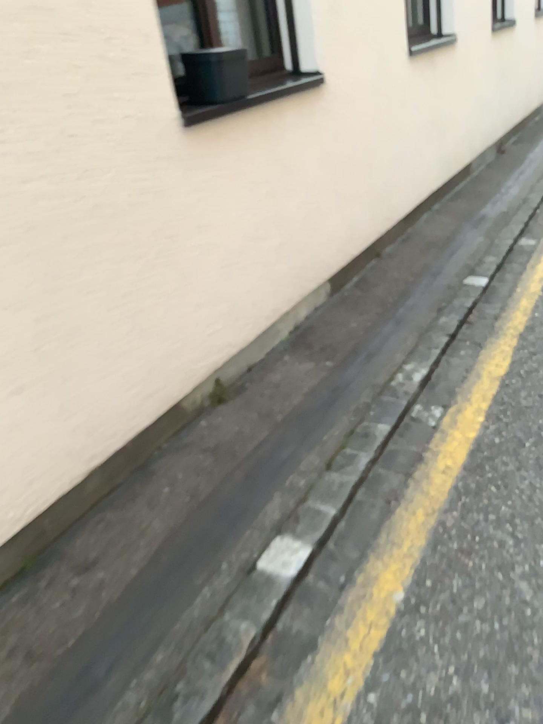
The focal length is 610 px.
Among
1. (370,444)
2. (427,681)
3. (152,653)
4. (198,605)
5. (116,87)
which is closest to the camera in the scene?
(427,681)

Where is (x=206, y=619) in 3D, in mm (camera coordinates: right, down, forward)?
(-166, 690, 1578)

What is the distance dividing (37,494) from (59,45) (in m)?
1.29

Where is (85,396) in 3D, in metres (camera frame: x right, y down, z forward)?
(-0.59, 0.13, 1.94)

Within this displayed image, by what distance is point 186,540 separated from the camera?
6.03ft

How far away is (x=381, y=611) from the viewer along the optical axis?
1.56 metres

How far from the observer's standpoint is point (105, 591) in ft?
5.54

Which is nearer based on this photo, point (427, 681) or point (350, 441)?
point (427, 681)

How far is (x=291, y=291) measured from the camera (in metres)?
3.06

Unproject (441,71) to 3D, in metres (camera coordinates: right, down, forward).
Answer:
(1.36, -2.25, 4.82)

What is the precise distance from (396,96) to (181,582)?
11.4 feet

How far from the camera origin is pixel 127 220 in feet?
6.57

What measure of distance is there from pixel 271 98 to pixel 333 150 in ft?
2.23

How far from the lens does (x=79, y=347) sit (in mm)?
1891

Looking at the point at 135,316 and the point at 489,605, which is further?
the point at 135,316

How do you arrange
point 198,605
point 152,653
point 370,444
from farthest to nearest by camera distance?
point 370,444 > point 198,605 > point 152,653

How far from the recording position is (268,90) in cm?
269

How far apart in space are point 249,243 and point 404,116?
2177 mm

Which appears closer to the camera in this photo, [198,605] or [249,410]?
[198,605]

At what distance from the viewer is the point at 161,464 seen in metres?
2.19

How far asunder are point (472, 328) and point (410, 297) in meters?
0.45

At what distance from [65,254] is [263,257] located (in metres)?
1.16

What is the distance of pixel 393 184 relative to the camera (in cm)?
415
